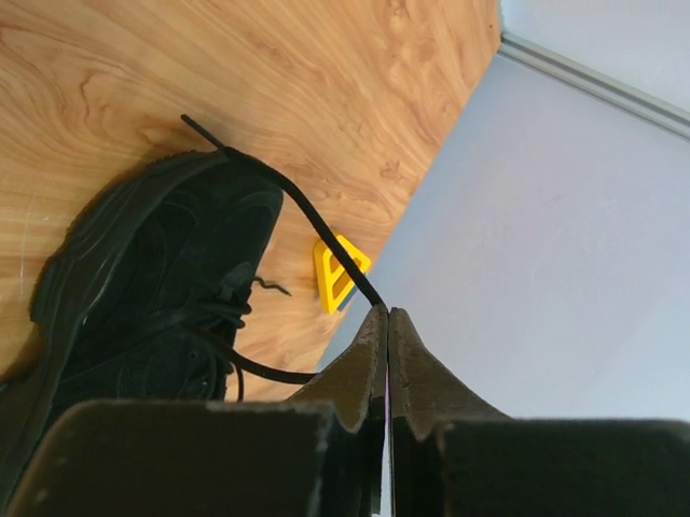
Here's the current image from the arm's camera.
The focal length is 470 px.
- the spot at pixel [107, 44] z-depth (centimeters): 23.6
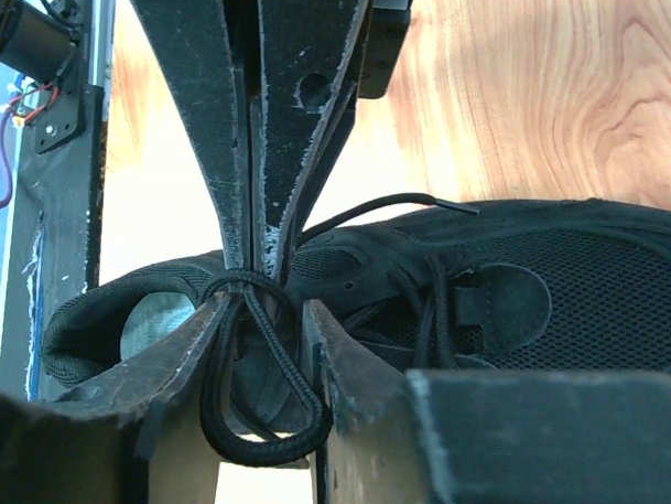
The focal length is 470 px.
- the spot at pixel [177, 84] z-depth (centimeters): 10.1
